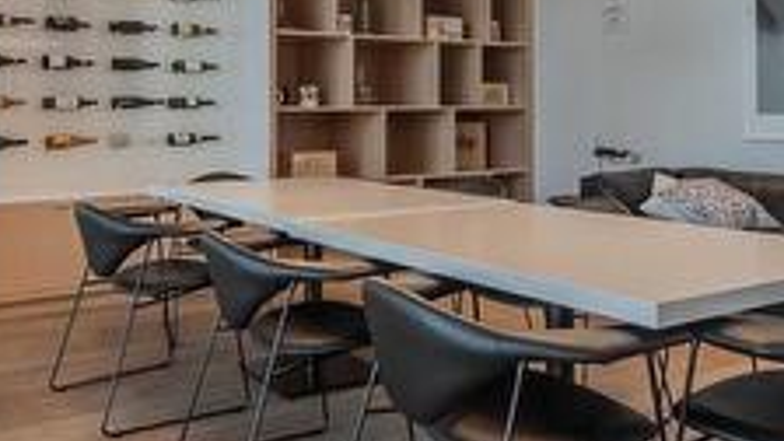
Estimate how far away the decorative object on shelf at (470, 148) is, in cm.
639.8
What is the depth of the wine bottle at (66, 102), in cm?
489.1
